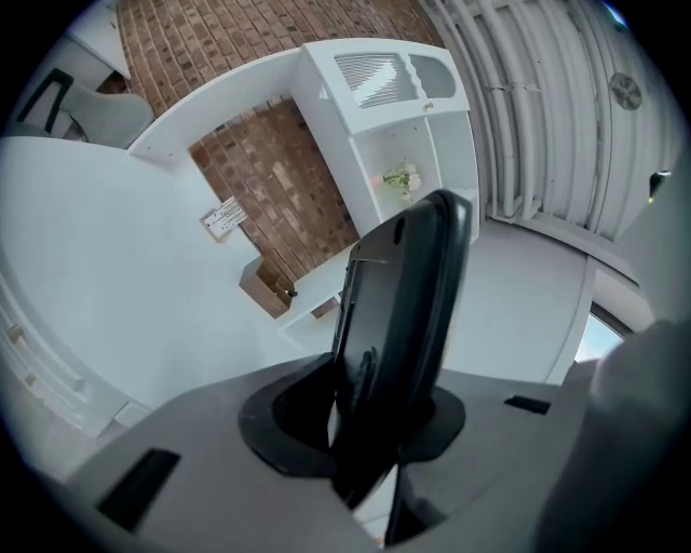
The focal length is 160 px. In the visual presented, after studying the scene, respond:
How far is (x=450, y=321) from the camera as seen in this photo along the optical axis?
0.159ft

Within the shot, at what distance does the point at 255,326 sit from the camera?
45.2 centimetres

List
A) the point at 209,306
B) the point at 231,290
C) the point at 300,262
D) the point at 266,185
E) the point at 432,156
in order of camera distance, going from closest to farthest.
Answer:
the point at 209,306, the point at 231,290, the point at 432,156, the point at 266,185, the point at 300,262

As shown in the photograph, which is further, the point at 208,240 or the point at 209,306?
the point at 208,240

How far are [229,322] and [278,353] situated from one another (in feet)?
0.632

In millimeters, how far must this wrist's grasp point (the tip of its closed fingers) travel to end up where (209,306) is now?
385

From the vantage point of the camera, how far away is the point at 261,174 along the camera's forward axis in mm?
567

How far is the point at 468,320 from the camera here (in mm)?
907

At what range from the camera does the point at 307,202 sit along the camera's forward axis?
0.697 meters

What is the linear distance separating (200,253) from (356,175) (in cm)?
52.6

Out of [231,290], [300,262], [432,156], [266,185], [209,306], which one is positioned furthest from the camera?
[300,262]

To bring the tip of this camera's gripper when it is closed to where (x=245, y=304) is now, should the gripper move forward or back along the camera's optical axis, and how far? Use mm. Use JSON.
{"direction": "forward", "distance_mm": 364}

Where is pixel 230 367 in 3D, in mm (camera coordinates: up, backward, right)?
(-186, -266, -236)

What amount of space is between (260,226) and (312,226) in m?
0.238

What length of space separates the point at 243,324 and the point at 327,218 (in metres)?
0.589

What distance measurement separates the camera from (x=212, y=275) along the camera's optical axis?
381 mm

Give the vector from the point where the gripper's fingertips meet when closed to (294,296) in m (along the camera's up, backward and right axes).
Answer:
(-0.031, -0.553, -0.226)

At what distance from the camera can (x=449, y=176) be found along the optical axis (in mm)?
759

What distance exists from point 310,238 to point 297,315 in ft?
1.284

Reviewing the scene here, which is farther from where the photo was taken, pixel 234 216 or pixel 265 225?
pixel 265 225

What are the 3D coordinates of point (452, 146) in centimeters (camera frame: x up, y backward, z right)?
(67.4, -62.2, 55.0)

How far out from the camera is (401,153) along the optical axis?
2.008 feet

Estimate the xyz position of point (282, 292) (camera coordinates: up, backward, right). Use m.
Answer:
(-0.062, -0.621, -0.254)

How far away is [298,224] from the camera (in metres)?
0.724

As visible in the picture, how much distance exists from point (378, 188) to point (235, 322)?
74.8 cm

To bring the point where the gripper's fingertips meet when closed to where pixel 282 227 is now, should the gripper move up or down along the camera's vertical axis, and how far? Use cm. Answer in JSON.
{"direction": "up", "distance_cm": 27.8}
